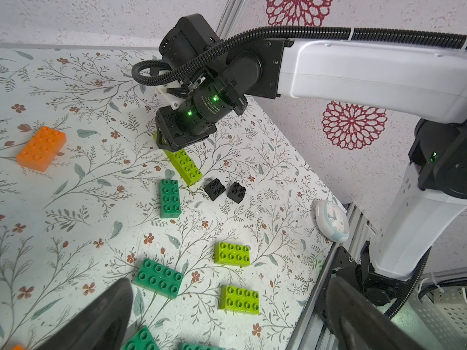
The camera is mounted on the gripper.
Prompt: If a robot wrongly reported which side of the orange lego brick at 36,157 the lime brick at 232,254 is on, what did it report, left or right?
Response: left

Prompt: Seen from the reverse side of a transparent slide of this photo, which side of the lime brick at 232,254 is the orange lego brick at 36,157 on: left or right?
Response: right

